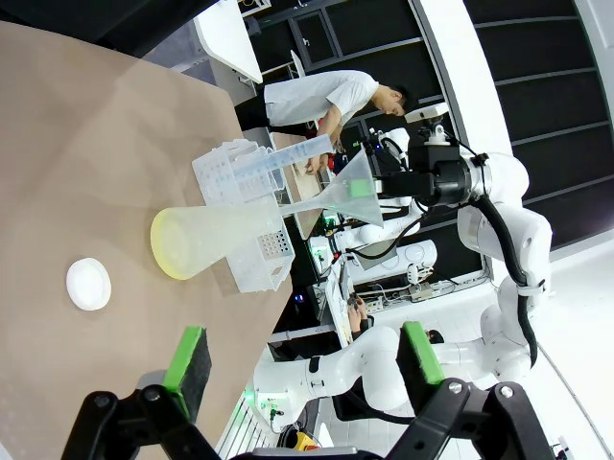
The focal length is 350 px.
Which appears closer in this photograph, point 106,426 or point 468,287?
point 106,426

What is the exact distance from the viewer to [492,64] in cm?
359.1

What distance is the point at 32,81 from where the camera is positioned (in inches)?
10.22

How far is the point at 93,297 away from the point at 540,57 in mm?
5165

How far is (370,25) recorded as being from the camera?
393.8cm

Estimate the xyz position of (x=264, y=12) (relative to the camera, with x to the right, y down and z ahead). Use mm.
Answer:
(-579, -3156, 4167)

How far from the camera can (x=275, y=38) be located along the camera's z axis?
13.992 feet

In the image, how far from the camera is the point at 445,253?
15.269ft

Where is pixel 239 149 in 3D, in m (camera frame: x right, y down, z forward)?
(-0.123, -0.164, 0.626)

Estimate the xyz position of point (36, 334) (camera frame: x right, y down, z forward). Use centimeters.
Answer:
(-23.1, 8.5, 22.6)

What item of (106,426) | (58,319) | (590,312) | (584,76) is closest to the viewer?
(106,426)

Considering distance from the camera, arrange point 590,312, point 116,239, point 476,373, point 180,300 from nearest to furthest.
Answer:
point 116,239 → point 180,300 → point 476,373 → point 590,312

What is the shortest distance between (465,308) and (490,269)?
697mm

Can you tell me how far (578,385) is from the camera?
2.29m

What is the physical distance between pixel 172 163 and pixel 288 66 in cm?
414.0

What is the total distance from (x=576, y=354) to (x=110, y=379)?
3.92 meters

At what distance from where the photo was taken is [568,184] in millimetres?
3921

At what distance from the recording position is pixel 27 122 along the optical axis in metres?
0.25

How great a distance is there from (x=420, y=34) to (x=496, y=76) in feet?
3.69

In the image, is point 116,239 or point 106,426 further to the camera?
point 116,239

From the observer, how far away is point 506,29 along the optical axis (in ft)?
11.12

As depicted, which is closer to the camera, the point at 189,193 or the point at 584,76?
the point at 189,193

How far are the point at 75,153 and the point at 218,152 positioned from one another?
11.15 inches
